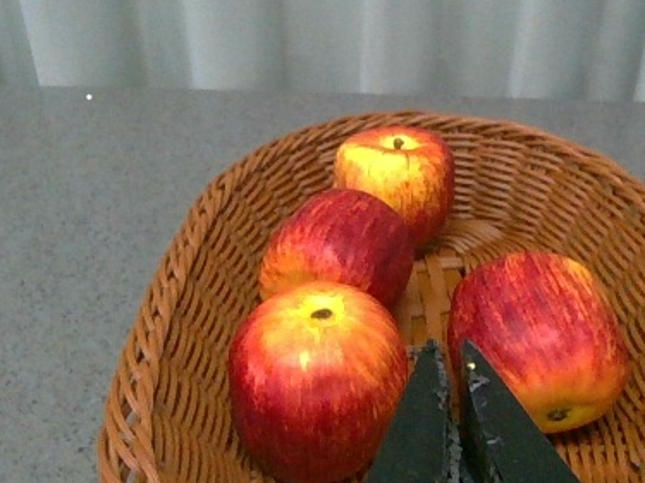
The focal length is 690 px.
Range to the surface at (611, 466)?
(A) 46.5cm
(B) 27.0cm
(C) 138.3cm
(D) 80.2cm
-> (B)
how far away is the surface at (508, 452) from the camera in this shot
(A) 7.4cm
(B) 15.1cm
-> (A)
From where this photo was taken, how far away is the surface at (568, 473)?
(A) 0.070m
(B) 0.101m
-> (A)
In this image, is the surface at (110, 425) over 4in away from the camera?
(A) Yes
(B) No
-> (A)
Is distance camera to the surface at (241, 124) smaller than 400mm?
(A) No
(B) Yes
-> (A)
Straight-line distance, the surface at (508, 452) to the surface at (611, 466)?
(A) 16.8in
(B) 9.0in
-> (B)
